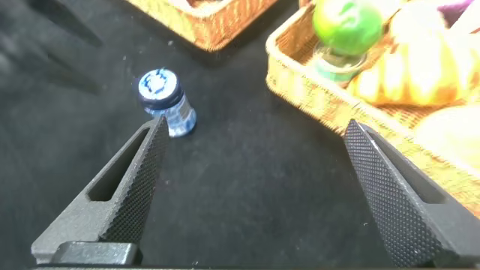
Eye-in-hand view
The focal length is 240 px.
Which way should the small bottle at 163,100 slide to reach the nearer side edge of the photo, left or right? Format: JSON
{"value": "left"}

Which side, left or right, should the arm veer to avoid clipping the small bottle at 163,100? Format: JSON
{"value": "right"}

